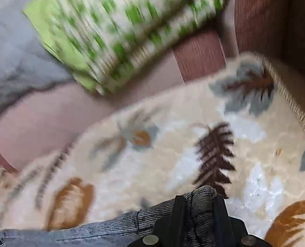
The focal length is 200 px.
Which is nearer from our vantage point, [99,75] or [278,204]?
[278,204]

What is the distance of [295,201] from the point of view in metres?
0.17

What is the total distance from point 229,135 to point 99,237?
0.727 feet

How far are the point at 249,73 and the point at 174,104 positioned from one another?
161mm

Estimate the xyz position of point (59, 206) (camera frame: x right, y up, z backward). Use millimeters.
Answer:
(-191, -154, -347)

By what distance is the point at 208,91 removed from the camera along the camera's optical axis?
37.0cm

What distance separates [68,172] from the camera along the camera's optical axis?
0.41 meters

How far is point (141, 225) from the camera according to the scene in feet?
0.56

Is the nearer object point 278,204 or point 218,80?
point 278,204

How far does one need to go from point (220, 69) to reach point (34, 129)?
1.780 feet

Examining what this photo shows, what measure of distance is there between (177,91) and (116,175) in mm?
209

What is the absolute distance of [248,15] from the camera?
378mm

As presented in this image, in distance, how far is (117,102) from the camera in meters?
0.49

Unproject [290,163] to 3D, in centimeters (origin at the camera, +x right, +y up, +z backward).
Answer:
(17.0, -4.7, -20.4)

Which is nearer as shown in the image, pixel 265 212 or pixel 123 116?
pixel 265 212

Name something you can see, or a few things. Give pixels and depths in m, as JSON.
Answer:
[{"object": "green-and-white checked cloth", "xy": [134, 5], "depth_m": 0.320}, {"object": "cream leaf-print blanket", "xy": [179, 140], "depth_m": 0.318}]

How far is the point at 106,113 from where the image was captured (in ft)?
1.64

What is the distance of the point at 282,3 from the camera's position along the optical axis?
326 millimetres
